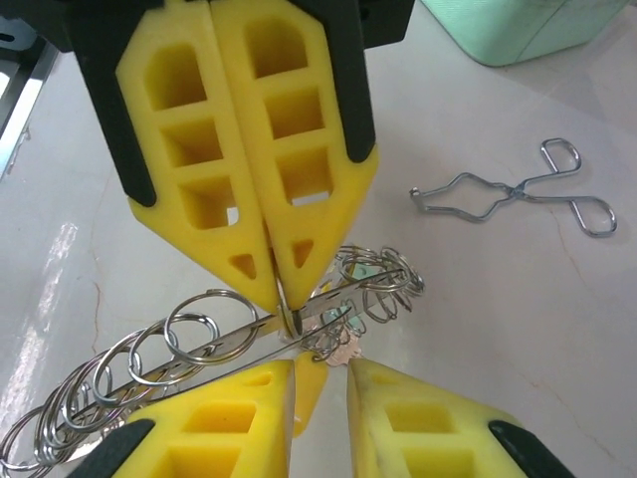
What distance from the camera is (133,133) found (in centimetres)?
7.5

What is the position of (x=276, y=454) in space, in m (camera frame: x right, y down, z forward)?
(-0.007, 0.035, 0.063)

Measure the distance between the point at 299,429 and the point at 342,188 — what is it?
17.3cm

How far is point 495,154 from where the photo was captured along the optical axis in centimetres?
35.5

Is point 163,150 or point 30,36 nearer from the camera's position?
point 163,150

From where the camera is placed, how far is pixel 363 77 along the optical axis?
75mm

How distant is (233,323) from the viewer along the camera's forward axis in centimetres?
22.8

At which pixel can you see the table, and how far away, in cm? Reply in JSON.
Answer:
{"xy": [478, 329], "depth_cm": 27.2}

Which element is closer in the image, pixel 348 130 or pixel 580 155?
pixel 348 130

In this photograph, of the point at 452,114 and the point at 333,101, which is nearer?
the point at 333,101

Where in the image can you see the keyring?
(224, 344)

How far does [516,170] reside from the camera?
0.353 meters

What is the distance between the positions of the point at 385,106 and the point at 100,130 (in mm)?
226

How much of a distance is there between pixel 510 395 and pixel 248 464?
257 mm

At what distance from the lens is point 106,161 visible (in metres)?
0.249

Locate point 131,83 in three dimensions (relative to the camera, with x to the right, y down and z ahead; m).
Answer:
(-0.035, -0.029, 0.073)

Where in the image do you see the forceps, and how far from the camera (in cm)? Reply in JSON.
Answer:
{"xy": [512, 191], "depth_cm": 33.8}

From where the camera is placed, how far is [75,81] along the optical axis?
0.267 m

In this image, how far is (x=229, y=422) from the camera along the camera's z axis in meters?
0.073

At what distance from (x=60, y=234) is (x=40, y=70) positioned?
0.126 m
